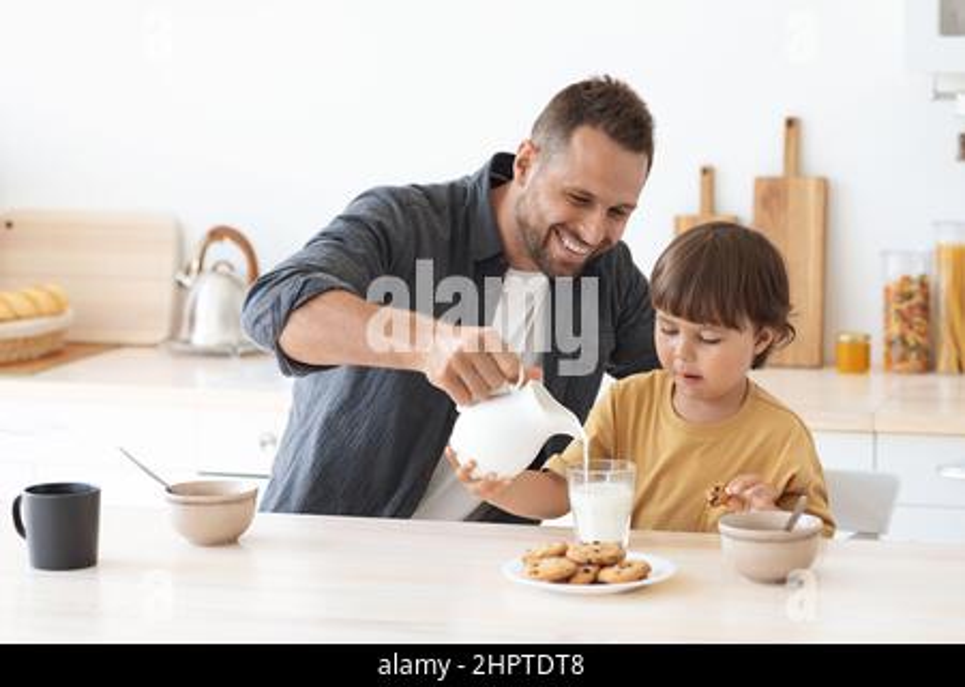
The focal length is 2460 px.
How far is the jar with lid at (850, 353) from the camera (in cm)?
480.6
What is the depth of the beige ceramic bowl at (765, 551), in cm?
292.9
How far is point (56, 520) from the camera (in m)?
2.99
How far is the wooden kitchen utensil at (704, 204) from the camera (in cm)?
492.8
